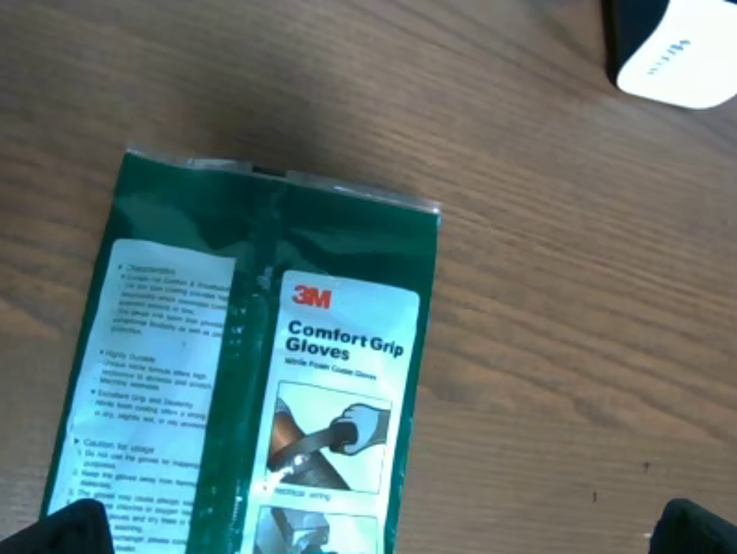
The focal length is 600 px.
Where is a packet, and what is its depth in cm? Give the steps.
Position in the image: (237, 421)
Edge pixels: (67, 393), (407, 437)
Span in pixels = sqrt((407 - 67)^2 + (437 - 393)^2) = 343 px
Physical span: about 13.3 cm
Distance = focal length * physical span / span in pixels = 600 * 13.3 / 343 = 23.3 cm
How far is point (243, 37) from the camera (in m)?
0.29
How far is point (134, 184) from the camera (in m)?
0.25
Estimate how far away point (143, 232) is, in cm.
24.2
